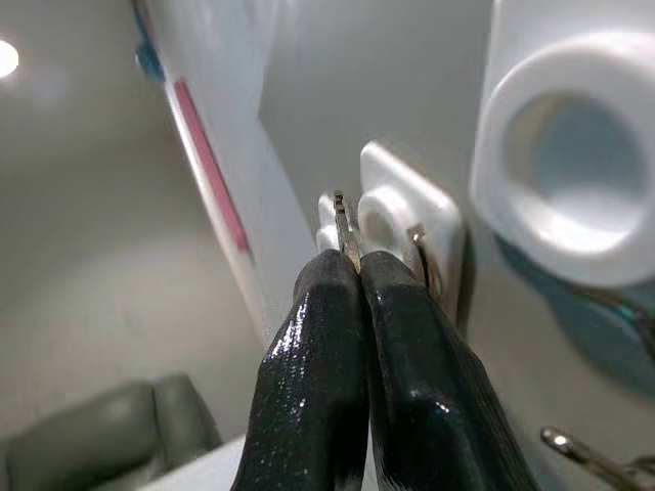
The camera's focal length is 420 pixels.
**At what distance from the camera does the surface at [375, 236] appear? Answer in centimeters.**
12.9 cm

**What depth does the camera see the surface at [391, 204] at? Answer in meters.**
0.106 m

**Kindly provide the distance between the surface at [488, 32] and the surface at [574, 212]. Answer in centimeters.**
3.4 cm

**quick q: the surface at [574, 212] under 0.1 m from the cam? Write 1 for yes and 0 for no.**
1

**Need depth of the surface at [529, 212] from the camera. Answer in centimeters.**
6.4 cm

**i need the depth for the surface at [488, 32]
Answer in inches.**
2.7 in

